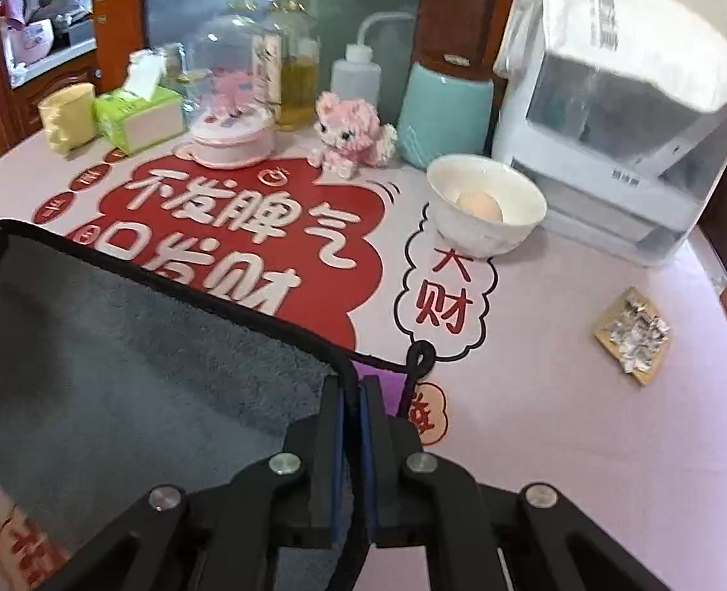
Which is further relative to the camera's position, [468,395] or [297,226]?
[297,226]

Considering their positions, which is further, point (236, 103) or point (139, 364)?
point (236, 103)

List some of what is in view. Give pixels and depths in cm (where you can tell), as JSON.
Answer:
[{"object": "small coaster", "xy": [634, 334], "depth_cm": 30.4}, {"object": "white bowl", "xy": [485, 214]}, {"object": "round table", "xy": [570, 451], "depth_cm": 23.1}, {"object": "purple strip", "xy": [380, 375]}]

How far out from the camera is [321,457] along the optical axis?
0.081 metres

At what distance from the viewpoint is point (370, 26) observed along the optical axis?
413 mm

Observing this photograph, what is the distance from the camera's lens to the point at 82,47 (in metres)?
0.997

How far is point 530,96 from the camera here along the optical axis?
0.306 m

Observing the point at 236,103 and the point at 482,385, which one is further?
the point at 236,103

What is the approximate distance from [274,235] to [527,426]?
0.875ft

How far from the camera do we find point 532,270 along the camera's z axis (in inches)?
13.97

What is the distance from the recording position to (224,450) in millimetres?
146

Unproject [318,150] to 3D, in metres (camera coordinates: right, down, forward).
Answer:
(-0.052, -0.168, 0.426)

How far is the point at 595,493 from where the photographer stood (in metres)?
0.209

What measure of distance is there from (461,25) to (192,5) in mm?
457

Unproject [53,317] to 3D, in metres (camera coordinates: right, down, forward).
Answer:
(-0.172, 0.014, 0.164)

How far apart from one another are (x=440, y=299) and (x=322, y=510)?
0.262 metres

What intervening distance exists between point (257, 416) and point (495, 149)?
373mm

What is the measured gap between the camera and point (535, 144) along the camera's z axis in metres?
0.329
